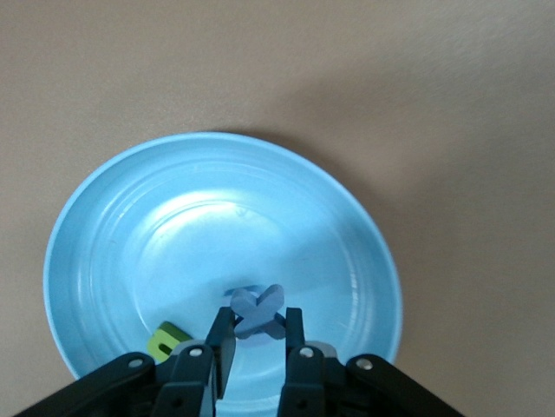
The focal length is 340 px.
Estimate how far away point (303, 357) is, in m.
0.115
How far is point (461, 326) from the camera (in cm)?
20.2
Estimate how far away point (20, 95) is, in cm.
19.2
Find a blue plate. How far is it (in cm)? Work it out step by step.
Position in the image: (192, 217)
Opposite edges: (46, 259), (384, 242)
Span in the image = √((384 − 46)² + (259 − 242)²) = 338 px
Physical span ≈ 18.1 cm
Distance from the camera = focal length × physical span ÷ span in the image = 340 × 18.1 ÷ 338 = 18.2 cm
